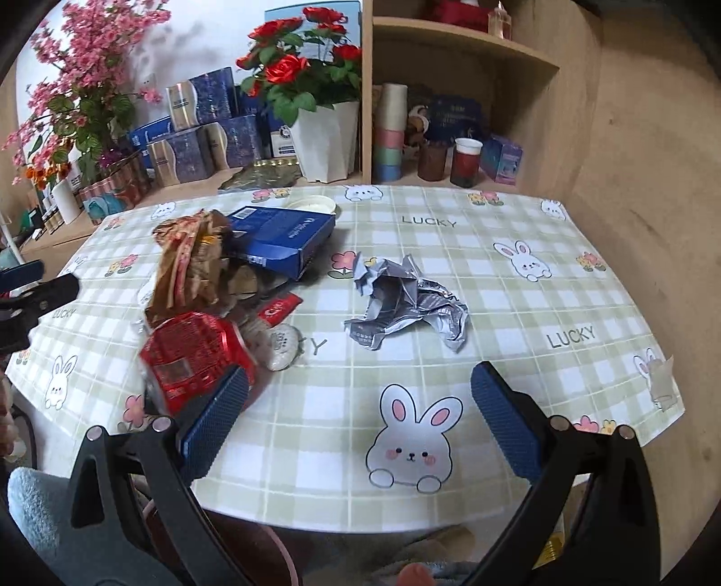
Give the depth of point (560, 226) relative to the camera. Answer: The depth is 46.2 centimetres.
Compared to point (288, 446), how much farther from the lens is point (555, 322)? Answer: Approximately 9.0 centimetres.
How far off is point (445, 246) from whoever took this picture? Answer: Point (445, 246) sits about 39.1 centimetres away.
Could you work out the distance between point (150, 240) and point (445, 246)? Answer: ~53.6 centimetres
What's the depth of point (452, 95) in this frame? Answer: Roughly 67.0 centimetres.
